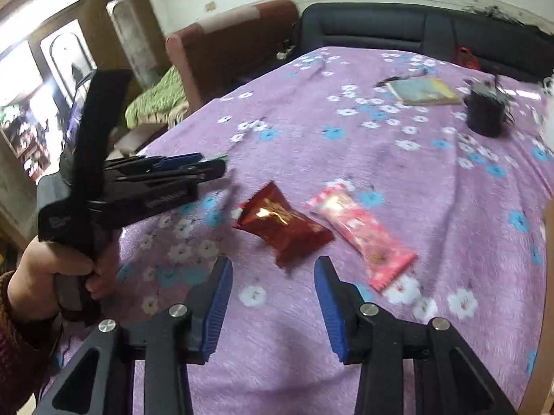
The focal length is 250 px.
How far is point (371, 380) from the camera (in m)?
0.045
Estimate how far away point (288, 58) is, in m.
1.338
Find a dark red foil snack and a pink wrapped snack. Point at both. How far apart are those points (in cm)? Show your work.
Dark red foil snack: pixel (281, 225), depth ≈ 17.1 cm
Pink wrapped snack: pixel (360, 233), depth ≈ 16.1 cm
Gap in the image plane ≈ 5.4 cm
Depth gap = 17.1 - 16.1 = 1.0 cm
Distance = √(gap in the image plane² + depth gap²) = √(5.4² + 1.0²) = 5.5 cm
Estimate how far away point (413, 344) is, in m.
0.057
